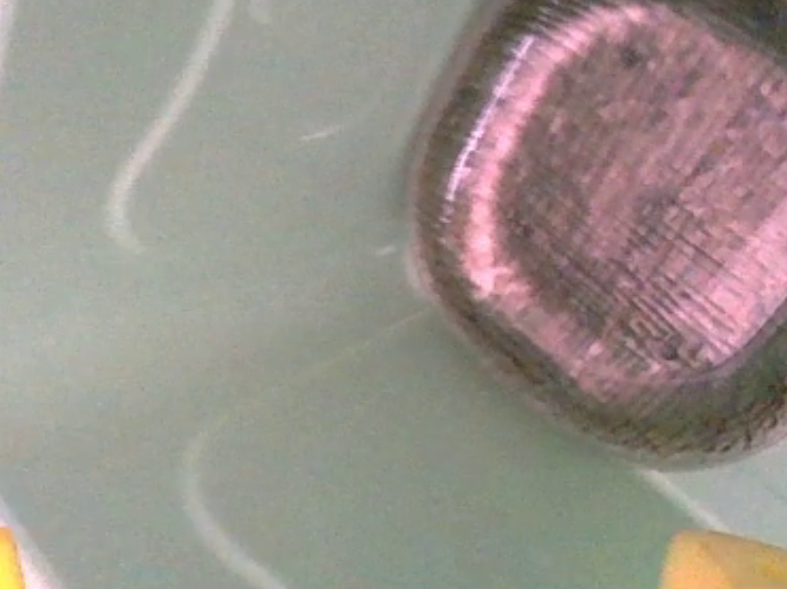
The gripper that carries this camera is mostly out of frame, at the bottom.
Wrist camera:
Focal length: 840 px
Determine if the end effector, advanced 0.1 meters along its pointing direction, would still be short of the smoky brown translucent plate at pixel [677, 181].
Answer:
Yes
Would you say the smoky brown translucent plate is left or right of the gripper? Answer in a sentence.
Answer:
The smoky brown translucent plate is positioned to the gripper's right.
